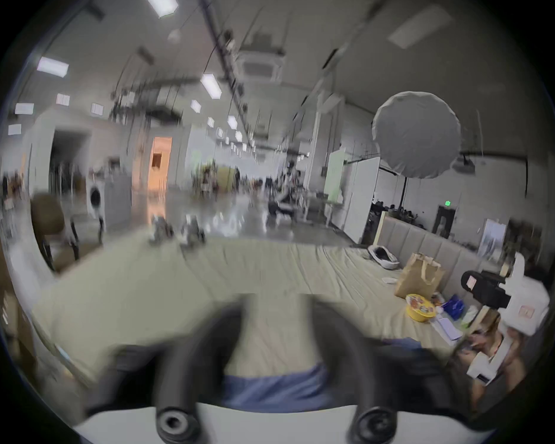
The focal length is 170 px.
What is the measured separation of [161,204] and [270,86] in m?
6.066

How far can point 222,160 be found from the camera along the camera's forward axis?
7.057 metres

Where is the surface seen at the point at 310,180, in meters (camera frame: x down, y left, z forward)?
(-1.526, -1.216, 5.989)

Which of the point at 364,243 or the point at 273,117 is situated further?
the point at 273,117

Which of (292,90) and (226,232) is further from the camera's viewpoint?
(292,90)

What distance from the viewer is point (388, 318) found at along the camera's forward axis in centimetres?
54.0

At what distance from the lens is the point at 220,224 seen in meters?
3.079

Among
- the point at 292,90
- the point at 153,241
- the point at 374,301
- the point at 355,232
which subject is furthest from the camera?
the point at 292,90

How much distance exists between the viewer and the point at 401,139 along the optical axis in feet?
3.454

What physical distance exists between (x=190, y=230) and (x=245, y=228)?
2.256 meters

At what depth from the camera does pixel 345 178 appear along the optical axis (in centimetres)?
419.1

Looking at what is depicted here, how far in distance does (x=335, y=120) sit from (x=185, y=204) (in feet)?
20.081

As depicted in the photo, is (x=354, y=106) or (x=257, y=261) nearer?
(x=257, y=261)

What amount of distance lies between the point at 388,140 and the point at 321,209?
465.8cm

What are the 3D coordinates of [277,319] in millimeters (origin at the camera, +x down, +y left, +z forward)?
(327, -1, 502)

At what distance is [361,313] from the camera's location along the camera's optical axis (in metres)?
0.576

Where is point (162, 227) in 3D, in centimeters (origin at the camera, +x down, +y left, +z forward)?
(3.4, 73.4, 91.6)

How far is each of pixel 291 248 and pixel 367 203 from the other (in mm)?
2424

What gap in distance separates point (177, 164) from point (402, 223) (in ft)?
24.690

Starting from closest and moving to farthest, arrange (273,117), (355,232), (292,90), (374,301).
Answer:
(374,301) < (355,232) < (292,90) < (273,117)

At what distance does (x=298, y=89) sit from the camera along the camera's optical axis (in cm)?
534.9

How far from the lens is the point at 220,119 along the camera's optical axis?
635.4 centimetres

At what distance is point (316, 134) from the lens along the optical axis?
5.739 metres
